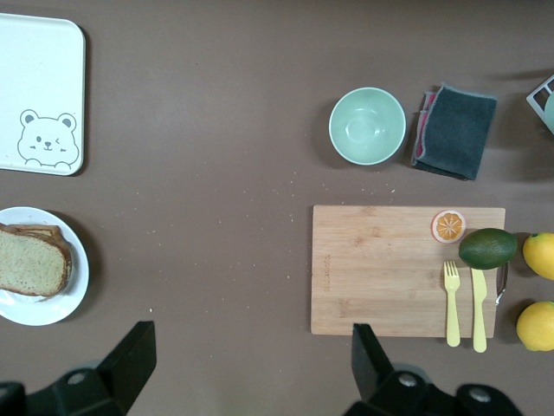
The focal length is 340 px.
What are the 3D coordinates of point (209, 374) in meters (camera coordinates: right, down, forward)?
(-0.136, 0.324, 0.653)

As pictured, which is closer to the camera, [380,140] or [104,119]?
[380,140]

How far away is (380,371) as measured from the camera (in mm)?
113

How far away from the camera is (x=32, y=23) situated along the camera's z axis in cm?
58.1

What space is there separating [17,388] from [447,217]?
0.597m

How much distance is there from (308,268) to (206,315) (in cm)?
21.5

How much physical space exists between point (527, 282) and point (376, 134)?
15.10 inches

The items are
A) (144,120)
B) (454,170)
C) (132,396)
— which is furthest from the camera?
(144,120)

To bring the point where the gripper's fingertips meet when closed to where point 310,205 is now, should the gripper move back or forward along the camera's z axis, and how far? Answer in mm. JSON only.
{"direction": "forward", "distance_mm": 436}

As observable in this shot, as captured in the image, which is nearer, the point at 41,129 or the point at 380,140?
the point at 380,140

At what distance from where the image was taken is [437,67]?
559 mm

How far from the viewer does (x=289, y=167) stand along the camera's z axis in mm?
593

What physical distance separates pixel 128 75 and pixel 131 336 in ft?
1.895

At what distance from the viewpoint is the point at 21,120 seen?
605 mm

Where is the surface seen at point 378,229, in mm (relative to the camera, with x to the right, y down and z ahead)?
(173, 34, 584)

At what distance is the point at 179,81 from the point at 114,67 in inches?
4.70

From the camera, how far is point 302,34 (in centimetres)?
56.4

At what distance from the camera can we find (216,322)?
638mm

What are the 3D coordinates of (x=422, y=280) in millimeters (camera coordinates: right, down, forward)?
(254, 125, 591)

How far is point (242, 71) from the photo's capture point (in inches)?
22.72

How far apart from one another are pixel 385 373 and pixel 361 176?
0.501 metres

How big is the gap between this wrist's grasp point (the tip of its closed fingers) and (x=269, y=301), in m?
0.476

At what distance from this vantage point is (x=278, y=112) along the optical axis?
1.911 feet

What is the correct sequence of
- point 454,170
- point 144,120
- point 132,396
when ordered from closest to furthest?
point 132,396, point 454,170, point 144,120

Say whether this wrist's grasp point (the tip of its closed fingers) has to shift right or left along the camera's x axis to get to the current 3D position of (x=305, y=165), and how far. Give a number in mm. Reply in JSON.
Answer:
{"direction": "right", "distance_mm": 56}

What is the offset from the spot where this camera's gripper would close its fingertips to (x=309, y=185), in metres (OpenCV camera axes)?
(0.064, -0.103, 0.431)

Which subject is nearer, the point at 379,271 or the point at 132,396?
the point at 132,396
